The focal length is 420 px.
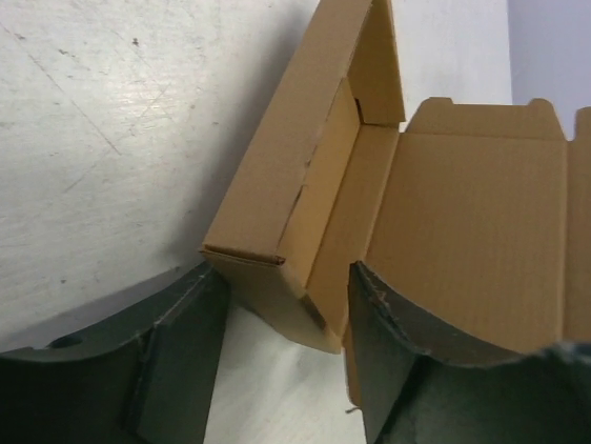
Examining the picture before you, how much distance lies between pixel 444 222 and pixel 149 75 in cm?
13.4

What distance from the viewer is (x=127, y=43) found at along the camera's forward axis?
124mm

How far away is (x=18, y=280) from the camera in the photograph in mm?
101

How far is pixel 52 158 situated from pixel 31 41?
29 millimetres

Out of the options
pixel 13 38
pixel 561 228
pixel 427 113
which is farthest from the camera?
pixel 427 113

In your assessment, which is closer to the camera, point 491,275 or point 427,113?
point 491,275

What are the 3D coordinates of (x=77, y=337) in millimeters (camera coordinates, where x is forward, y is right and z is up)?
(77, -40, -21)

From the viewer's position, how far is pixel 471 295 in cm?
16.2

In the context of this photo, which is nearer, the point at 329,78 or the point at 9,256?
the point at 9,256

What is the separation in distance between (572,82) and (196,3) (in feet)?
2.13

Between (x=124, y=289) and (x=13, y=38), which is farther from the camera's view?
(x=124, y=289)

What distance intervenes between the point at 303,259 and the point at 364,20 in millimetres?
98

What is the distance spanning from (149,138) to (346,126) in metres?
0.11

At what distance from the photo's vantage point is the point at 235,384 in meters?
0.16

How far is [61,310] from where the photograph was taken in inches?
4.31

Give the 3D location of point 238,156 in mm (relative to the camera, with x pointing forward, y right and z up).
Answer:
(160, -22, 25)

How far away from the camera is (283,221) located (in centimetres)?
11.3

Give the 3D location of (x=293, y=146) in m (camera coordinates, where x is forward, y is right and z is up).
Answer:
(0.127, 0.000, 0.023)

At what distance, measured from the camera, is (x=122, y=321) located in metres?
0.09

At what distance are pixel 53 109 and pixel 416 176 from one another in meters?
0.16

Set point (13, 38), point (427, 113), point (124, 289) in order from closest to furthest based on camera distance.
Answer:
1. point (13, 38)
2. point (124, 289)
3. point (427, 113)

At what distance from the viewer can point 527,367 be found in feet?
0.12

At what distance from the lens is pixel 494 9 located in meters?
0.51
